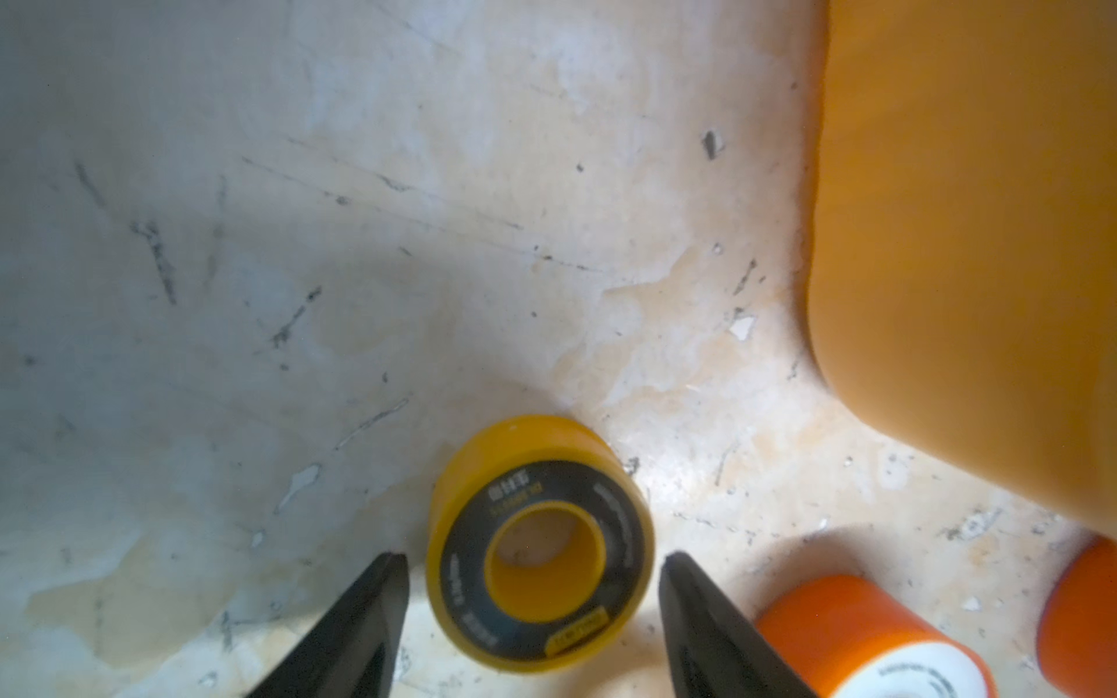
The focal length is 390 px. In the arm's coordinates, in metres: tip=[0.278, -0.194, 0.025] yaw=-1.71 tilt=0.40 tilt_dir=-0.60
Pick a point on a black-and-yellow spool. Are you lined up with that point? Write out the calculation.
Black-and-yellow spool: at (539, 544)
Where the gripper would land: (534, 542)
Offset right in the picture: about 0.001 m
Offset up in the picture: about -0.001 m
Picture right, in the arm's axes = (cos(yaw), sin(yaw)) = (cos(-1.71), sin(-1.71)) = (-0.139, -0.990)
Picture up, in the arm's axes = (-sin(yaw), cos(yaw)) = (0.990, -0.139)
Move = offset right * picture right + offset up * picture up = 0.001 * (-0.139, -0.990) + (-0.001) * (0.990, -0.139) = (-0.001, -0.001) m
New position = tip + move = (0.278, -0.194) + (-0.001, -0.001) = (0.277, -0.195) m
Distance to move = sqrt((-0.001)^2 + (-0.001)^2) = 0.001 m
Lined up (within 0.02 m)? 0.001 < 0.02, so yes
